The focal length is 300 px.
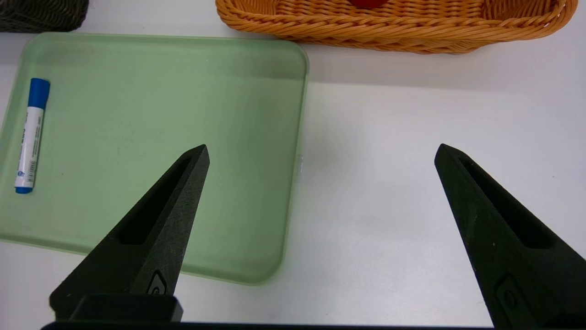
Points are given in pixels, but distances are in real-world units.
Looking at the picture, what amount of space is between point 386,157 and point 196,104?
0.226 m

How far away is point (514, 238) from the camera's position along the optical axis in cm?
7.3

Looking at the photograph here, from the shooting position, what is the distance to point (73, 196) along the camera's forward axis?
0.356 metres

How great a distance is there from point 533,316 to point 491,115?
29.6 cm

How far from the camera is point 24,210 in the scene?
362 millimetres

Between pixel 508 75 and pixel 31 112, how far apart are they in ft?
1.822

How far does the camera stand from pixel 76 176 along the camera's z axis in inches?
14.14

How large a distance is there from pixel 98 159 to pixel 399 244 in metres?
0.360

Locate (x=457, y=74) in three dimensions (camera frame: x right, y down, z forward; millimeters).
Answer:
(174, -100, 317)

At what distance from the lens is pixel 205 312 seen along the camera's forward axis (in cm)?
31.2

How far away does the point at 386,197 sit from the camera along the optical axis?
0.306 m

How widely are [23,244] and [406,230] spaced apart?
1.452 ft

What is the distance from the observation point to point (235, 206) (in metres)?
0.326

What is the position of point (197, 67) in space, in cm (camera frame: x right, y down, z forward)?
(-12.0, -12.1, 36.1)

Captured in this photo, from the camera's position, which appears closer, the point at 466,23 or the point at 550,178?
the point at 466,23

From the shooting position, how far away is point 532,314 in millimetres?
66

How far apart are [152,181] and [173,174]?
278 millimetres

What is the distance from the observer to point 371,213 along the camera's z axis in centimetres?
30.5

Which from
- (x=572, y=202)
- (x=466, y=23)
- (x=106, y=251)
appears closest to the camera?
(x=106, y=251)

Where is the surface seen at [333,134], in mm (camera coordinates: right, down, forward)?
(42, -35, 325)

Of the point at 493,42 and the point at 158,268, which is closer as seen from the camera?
the point at 158,268

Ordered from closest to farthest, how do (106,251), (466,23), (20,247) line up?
(106,251)
(466,23)
(20,247)

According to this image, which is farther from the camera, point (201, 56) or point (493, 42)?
point (201, 56)
